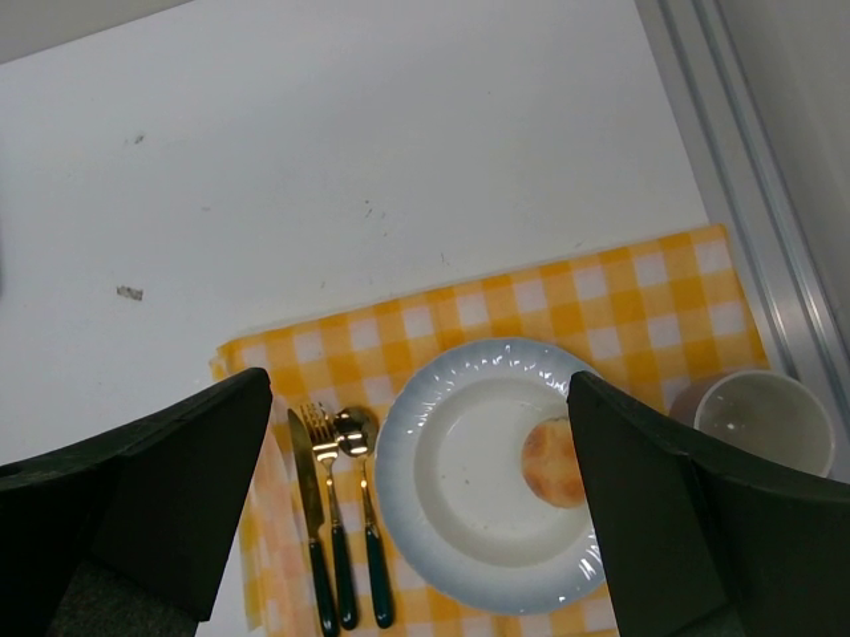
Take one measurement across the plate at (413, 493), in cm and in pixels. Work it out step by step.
Actual span ~ 20.3 cm
Edge pixels: (479, 341), (495, 611)
Span in pixels = sqrt((495 - 479)**2 + (611 - 341)**2) = 270 px
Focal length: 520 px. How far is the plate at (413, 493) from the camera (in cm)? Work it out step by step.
Depth = focal length * actual span / span in pixels = 520 * 20.3 / 270 = 39.1 cm
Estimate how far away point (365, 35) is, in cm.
52.6
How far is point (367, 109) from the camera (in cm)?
51.2
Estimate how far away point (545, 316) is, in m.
0.437
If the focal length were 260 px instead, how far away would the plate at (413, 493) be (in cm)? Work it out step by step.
Depth = focal length * actual span / span in pixels = 260 * 20.3 / 270 = 19.5 cm
